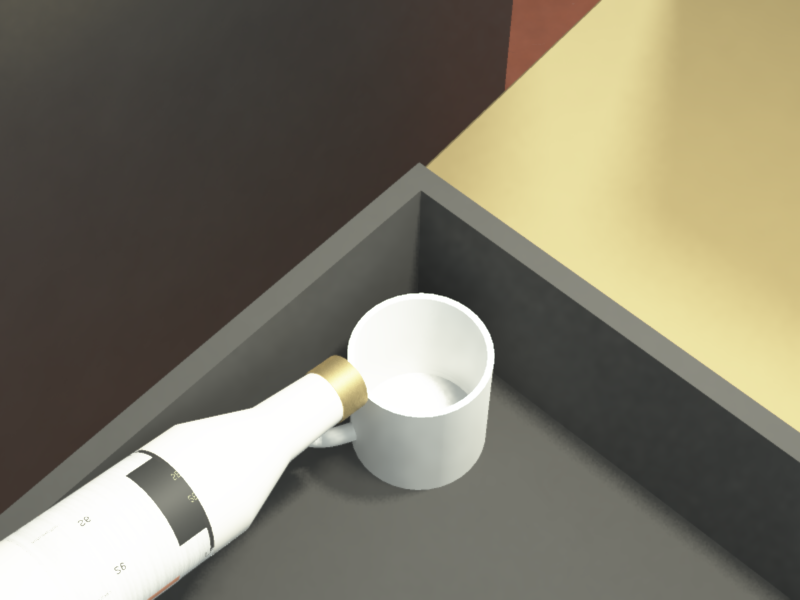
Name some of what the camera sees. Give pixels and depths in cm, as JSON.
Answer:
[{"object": "mug", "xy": [419, 376], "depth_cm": 86.1}]

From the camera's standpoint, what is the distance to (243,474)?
2.269 feet

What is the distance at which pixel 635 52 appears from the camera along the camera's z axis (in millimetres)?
1015

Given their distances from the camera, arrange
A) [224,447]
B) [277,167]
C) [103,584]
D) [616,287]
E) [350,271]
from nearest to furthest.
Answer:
[103,584]
[224,447]
[350,271]
[616,287]
[277,167]

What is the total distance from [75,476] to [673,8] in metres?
0.558

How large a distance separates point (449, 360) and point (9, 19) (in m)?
0.305

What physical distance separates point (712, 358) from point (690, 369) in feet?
0.497

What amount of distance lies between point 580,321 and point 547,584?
0.468 feet

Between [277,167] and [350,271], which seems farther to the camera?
[277,167]

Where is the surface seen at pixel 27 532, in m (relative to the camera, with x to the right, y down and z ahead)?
(-0.161, 0.100, 0.651)

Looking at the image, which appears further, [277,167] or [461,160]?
[277,167]

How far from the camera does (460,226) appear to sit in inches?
31.02

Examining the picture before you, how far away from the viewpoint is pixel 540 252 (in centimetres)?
77.1

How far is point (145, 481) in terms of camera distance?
2.202 feet

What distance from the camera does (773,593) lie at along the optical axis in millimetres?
791

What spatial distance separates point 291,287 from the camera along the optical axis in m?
0.757

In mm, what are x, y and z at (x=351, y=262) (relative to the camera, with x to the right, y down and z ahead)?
(-25, -19, 780)

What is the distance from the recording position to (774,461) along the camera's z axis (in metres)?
0.718
